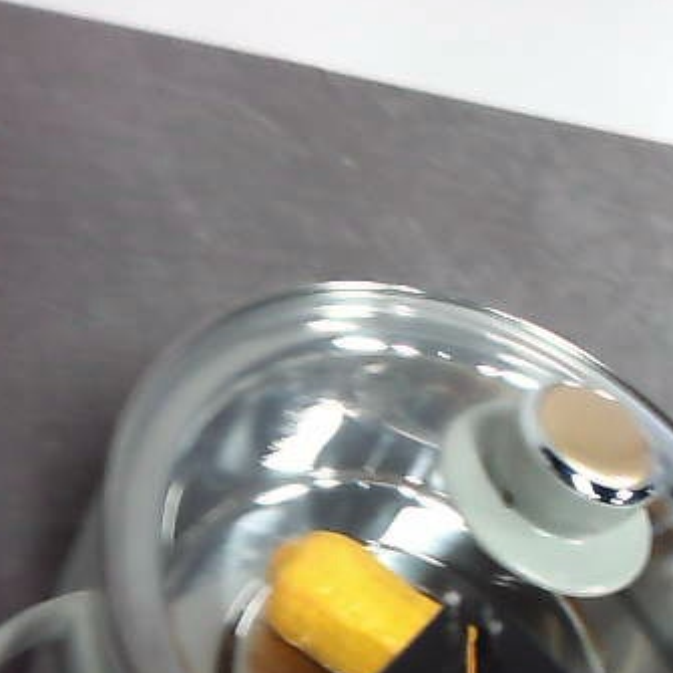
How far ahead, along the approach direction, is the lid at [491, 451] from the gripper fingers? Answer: 0.130 metres.
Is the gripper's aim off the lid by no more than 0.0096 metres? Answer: No.
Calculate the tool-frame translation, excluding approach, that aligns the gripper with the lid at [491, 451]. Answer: 0.005 metres to the right / 0.022 metres down.
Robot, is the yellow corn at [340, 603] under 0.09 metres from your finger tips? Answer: No.
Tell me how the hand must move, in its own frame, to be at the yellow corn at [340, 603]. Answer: 0.044 metres to the left / 0.086 metres down / 0.153 metres forward.
